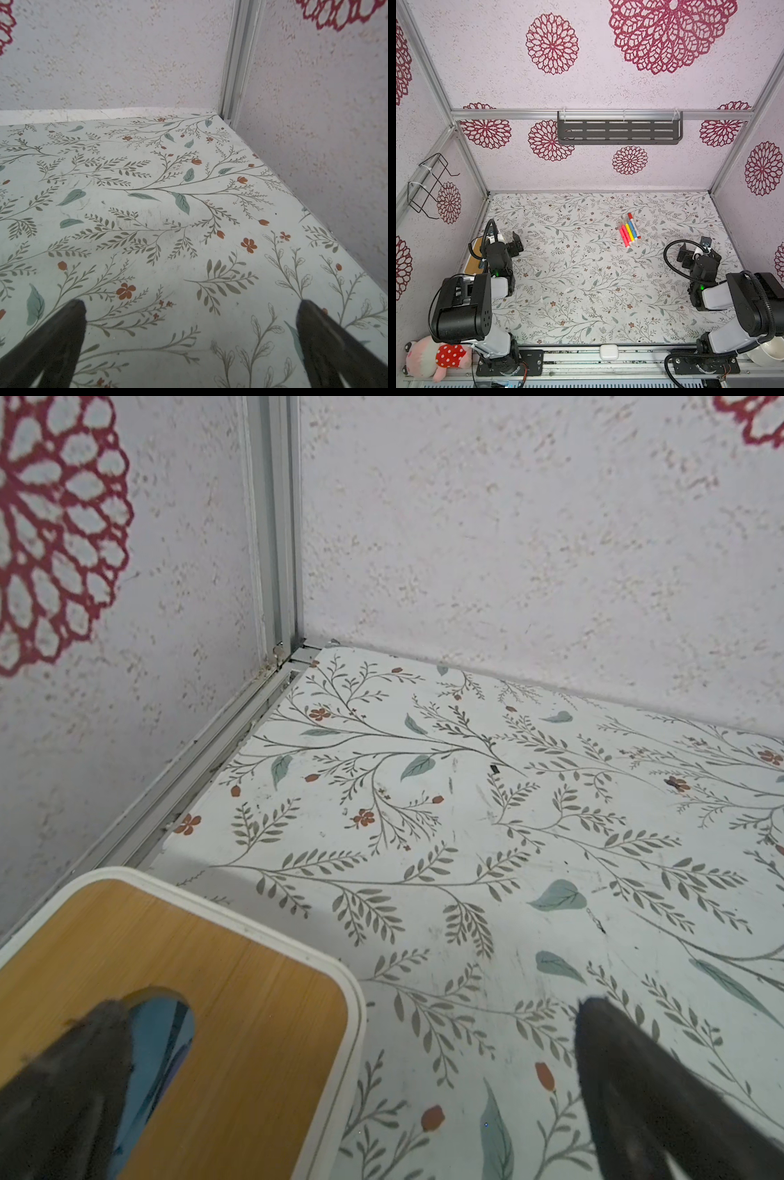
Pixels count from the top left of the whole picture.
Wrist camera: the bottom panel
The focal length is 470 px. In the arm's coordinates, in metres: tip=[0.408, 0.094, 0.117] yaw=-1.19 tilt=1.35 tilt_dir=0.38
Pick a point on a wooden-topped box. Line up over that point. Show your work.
Wooden-topped box: at (200, 980)
Going straight down, the gripper lands at: (350, 1121)
Error right in the picture ≈ -0.050 m
Error up in the picture ≈ 0.036 m
Picture right, in the arm's axes = (cos(yaw), sin(yaw)) = (cos(-1.19), sin(-1.19)) = (0.372, -0.928)
Picture up, in the arm's axes = (-sin(yaw), cos(yaw)) = (0.928, 0.372)
Move = error right * picture right + error up * picture up = -0.050 * (0.372, -0.928) + 0.036 * (0.928, 0.372) = (0.015, 0.060) m
Target = tip + move = (0.408, 0.094) + (0.015, 0.060) = (0.423, 0.154) m
Length of the move = sqrt(0.015^2 + 0.060^2) = 0.062 m
Lined up before moving (within 0.02 m)? 0.062 >= 0.02, so no
